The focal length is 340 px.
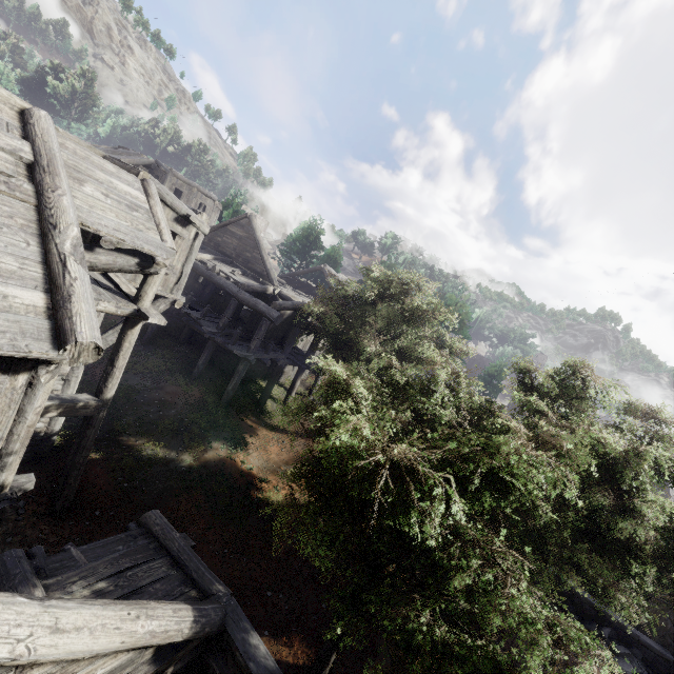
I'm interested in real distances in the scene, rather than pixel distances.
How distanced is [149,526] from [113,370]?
4.15m

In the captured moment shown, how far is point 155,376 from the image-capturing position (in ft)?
52.2

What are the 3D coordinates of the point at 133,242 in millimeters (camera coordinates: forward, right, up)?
(7449, -4504, 2083)

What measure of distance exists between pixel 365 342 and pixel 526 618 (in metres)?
9.47

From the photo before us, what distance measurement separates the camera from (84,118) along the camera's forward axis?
52031mm

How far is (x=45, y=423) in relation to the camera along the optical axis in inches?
400

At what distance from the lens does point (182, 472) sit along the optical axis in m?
12.0

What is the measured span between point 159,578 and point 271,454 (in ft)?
31.9

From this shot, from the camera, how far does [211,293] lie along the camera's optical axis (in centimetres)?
2034

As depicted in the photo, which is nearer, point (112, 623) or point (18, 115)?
point (112, 623)

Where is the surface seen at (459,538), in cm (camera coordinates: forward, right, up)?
(555, 202, -332)

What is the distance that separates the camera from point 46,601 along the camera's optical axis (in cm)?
306

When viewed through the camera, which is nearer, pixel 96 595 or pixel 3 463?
pixel 96 595

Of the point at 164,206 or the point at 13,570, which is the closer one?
the point at 13,570

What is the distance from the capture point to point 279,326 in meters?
20.0

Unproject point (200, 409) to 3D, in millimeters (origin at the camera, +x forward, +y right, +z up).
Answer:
(14766, -5975, -3161)

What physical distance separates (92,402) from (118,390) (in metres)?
6.39

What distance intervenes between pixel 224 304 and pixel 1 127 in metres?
13.9

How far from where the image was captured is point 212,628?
16.3 ft

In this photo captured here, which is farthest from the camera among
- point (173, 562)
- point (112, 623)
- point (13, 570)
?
point (173, 562)

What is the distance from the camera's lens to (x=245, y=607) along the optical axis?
8.73 metres

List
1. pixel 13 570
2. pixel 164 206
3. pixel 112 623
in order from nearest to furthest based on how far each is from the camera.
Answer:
pixel 112 623, pixel 13 570, pixel 164 206

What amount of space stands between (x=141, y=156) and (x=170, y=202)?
78.7 ft
